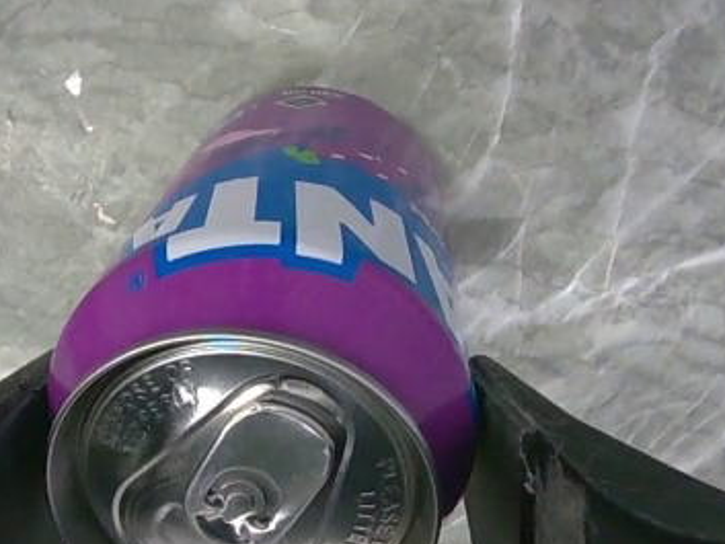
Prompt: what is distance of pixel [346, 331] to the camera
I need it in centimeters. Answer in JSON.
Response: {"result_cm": 10.4}

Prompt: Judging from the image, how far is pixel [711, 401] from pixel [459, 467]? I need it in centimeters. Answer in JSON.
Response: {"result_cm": 14.3}

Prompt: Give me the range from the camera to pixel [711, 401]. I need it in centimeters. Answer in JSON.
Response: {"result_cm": 23.2}

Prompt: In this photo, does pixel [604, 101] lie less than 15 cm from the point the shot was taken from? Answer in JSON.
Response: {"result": false}

